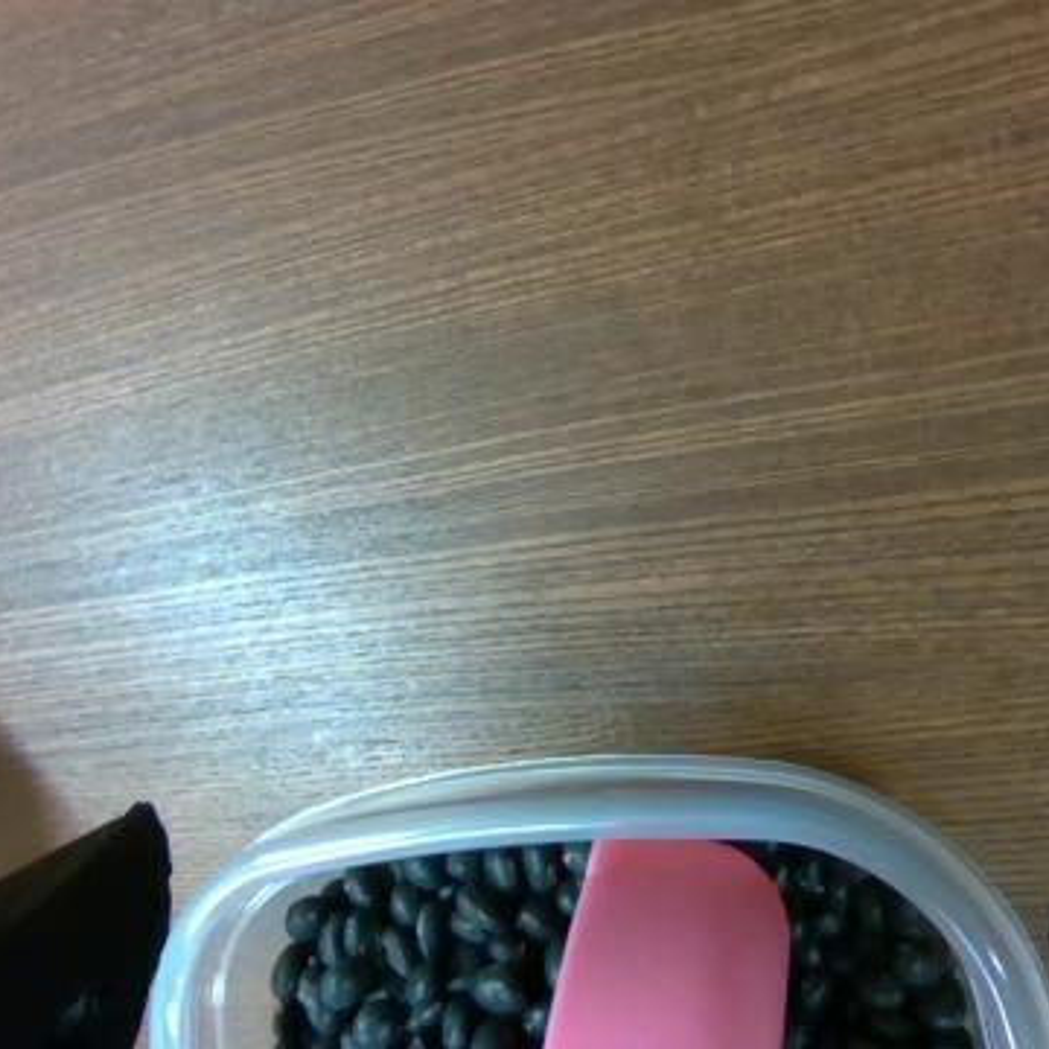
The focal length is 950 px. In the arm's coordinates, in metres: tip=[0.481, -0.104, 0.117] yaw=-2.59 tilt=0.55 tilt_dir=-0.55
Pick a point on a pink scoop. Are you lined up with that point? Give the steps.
Pink scoop: pixel (674, 965)
Where the gripper would land: (728, 758)
Gap right in the picture ≈ -0.007 m
Gap up in the picture ≈ -0.031 m
Picture right, in the arm's axes = (cos(yaw), sin(yaw)) = (cos(-2.59), sin(-2.59)) = (-0.852, -0.524)
Picture up, in the arm's axes = (-sin(yaw), cos(yaw)) = (0.524, -0.852)
Move = gap right · picture right + gap up · picture up = -0.007 · (-0.852, -0.524) + (-0.031) · (0.524, -0.852) = (-0.010, 0.030) m
Target = tip + move = (0.481, -0.104) + (-0.010, 0.030) = (0.471, -0.074) m
Distance to move = √((-0.010)² + 0.030²) = 0.032 m
Lined up (within 0.02 m)? 0.032 ≥ 0.02, so no
